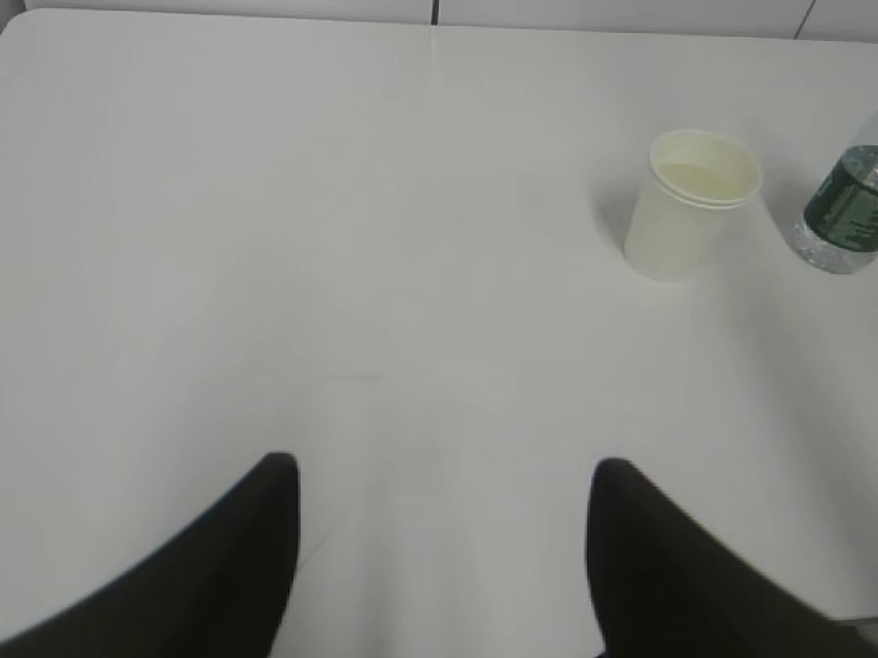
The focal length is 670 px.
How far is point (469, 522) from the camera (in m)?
0.35
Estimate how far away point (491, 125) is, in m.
0.57
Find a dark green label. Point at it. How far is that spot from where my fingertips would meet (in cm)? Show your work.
Where the fingertips would meet: pixel (451, 483), depth ≈ 12.0 cm
Dark green label: pixel (843, 209), depth ≈ 46.3 cm
Forward = object depth − fingertip depth = 46.3 − 12.0 = 34.3 cm
Right of the fingertips ≈ 27.2 cm
Down from the fingertips ≈ -9.8 cm
Straight-line distance = √(forward² + right² + down²) = √(34.3² + 27.2² + (-9.8)²) = 44.9 cm
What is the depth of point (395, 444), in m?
0.37
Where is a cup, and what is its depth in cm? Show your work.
Location: (703, 178)
Edge pixels: (674, 280), (715, 133)
Size in the image = √((715 − 674)² + (280 − 133)²) = 153 px
Physical size ≈ 10.0 cm
Depth = focal length × physical size / size in the image = 670 × 10.0 / 153 = 43.8 cm
